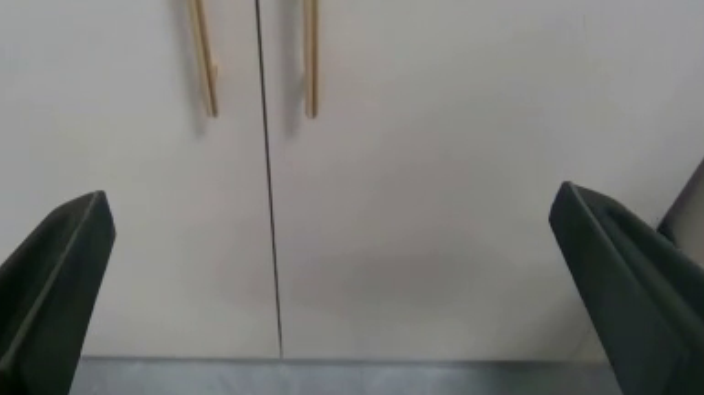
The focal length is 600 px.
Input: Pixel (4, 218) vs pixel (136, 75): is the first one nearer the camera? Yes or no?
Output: No
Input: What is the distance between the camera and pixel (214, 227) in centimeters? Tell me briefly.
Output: Estimated at 60.4 cm.
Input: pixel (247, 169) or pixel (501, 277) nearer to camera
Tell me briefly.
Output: Pixel (247, 169) is in front.
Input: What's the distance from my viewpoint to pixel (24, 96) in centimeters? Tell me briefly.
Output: 48.2 cm.
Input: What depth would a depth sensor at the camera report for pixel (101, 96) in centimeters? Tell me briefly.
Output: The camera is 48.4 cm from pixel (101, 96).
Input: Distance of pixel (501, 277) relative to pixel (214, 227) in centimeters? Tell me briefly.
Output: That's roughly 32.6 cm.
